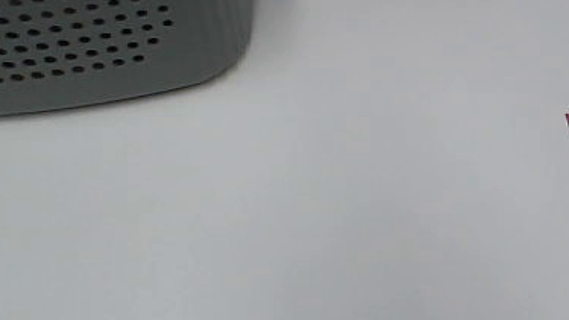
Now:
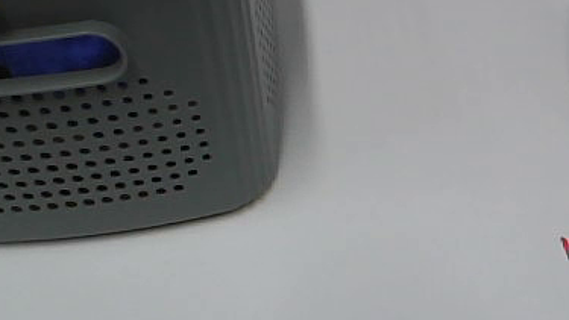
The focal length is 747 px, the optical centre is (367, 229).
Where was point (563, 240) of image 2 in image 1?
[567, 116]
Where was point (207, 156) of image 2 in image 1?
[168, 22]
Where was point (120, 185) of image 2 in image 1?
[71, 56]
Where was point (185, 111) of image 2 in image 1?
out of view
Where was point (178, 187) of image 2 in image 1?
[138, 57]
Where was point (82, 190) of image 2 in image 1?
[27, 62]
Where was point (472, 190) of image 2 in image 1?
[469, 59]
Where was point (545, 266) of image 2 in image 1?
[546, 147]
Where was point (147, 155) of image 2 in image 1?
[98, 21]
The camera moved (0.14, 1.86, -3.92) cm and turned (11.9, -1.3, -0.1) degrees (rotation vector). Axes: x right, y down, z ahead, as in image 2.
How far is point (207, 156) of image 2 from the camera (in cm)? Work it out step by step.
Match in image 1: (168, 22)
Lens distortion: small
Without the rotation = (168, 22) rotated by (-11.9, 1.3, 0.1) degrees = (193, 183)
Disparity in y = 183 - 156 = 27 px
Pixels from centre = 183 - 229 = -46 px
Depth = (focal length * move down - pixels from centre * move ahead) / disparity = (747 * 1.86 - (-46) * (-3.92)) / 27 = (1389.42 - 180.32) / 27 = 1209.1 / 27 = 44.8 cm
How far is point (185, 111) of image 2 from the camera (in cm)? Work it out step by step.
Match in image 1: out of view, so can't triangulate
Estimated depth: about 40.9 cm
